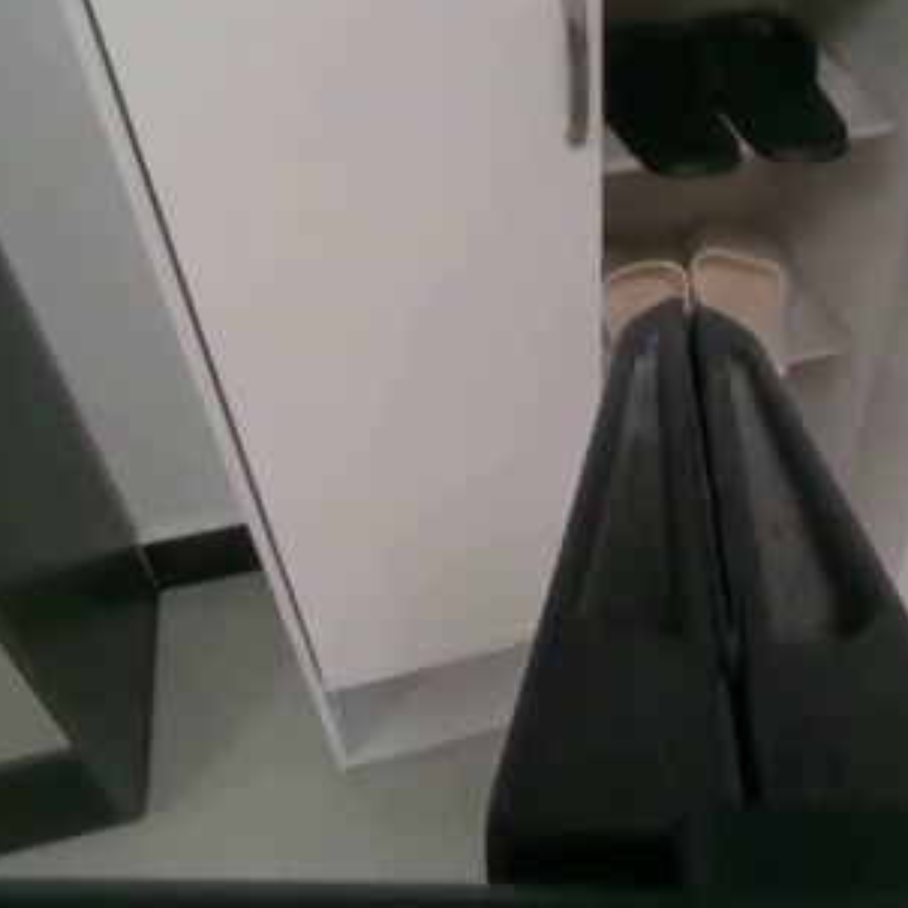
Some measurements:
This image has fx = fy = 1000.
Am I right that the slipper located at (x=774, y=100) is wider than 200 millimeters? Write 1 for yes and 0 for no.
Answer: 0
Find the distance between the slipper located at (x=774, y=100) and the camera. Give it in mm.
Answer: 683 millimeters
